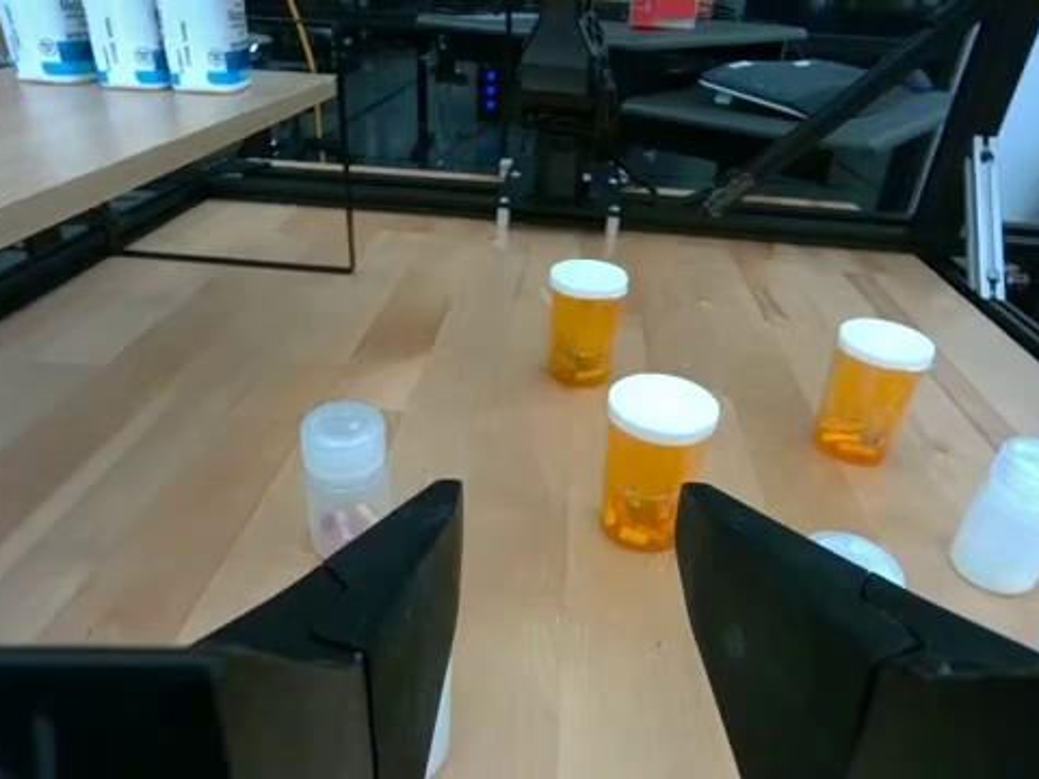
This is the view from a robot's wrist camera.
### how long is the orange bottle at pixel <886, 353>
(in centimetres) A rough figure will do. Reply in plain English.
It's 8 centimetres long.

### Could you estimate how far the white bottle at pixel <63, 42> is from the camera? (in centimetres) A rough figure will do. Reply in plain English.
Somewhere near 40 centimetres.

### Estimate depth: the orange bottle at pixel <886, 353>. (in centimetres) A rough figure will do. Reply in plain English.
Roughly 34 centimetres from the viewpoint.

